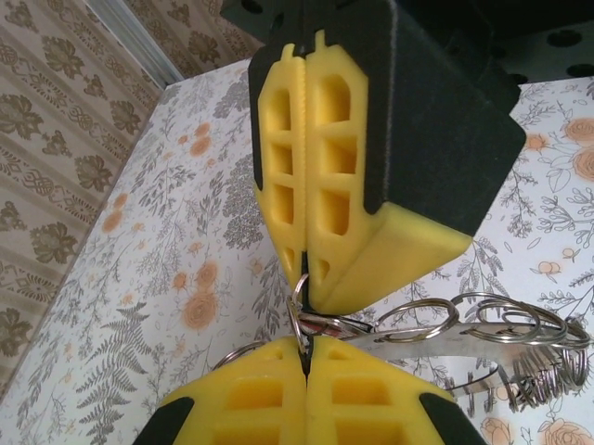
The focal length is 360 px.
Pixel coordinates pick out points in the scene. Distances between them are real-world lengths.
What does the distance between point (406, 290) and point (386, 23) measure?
10.90 inches

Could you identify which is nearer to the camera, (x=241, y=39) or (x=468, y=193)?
(x=468, y=193)

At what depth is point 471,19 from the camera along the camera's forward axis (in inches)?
3.16

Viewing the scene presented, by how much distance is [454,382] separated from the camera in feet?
0.852

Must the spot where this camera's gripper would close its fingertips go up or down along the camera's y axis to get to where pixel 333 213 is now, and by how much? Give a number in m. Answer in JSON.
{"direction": "up", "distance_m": 0.037}

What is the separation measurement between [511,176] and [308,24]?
1.022 feet

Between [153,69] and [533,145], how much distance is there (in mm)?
725

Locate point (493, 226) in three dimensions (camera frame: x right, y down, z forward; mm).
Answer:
(166, 3, 308)

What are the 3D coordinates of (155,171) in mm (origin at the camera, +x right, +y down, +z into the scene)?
(-236, -83, 588)

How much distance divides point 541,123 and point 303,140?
35.2 centimetres

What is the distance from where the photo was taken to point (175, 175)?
55.6cm

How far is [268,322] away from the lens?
351 millimetres

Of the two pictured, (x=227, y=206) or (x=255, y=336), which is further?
(x=227, y=206)

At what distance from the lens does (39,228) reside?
0.543 m

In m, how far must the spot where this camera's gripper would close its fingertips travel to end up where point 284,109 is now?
0.064

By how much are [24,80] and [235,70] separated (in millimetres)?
328

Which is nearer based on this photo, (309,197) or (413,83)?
(413,83)

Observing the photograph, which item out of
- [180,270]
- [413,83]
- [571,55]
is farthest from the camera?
[180,270]

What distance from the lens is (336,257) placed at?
81 millimetres

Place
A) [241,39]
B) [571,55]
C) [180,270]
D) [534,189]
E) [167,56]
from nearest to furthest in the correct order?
1. [571,55]
2. [534,189]
3. [180,270]
4. [241,39]
5. [167,56]

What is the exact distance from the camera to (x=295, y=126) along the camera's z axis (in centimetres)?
8.5

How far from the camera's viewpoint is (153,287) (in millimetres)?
443

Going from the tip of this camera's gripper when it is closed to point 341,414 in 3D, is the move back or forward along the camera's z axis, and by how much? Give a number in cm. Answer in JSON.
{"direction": "back", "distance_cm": 3.5}

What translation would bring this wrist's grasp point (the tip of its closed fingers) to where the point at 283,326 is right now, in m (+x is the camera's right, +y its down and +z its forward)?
(-0.018, 0.064, 0.248)

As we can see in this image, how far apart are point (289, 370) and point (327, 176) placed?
0.041m

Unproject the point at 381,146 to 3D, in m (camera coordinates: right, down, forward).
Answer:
(0.015, -0.014, 0.065)

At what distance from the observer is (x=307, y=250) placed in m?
0.091
